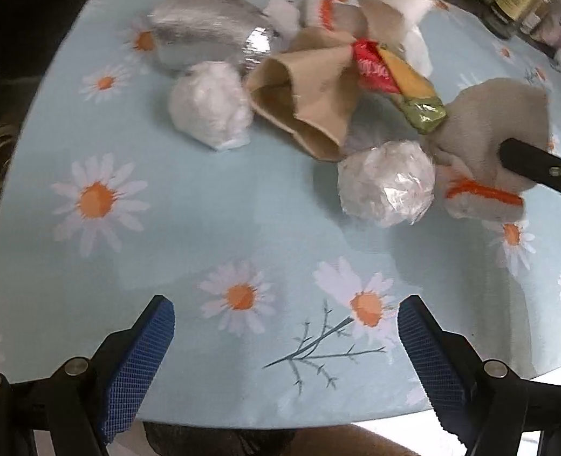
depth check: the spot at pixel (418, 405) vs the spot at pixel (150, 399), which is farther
The farther one is the spot at pixel (418, 405).
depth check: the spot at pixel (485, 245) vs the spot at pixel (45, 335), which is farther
The farther one is the spot at pixel (485, 245).
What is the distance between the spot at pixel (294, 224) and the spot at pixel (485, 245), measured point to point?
Around 5.9 inches.
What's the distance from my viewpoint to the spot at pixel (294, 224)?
7.7 inches or so.
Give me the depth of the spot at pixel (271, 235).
Looks like 7.6 inches.
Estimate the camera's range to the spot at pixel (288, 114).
That's 7.5 inches.
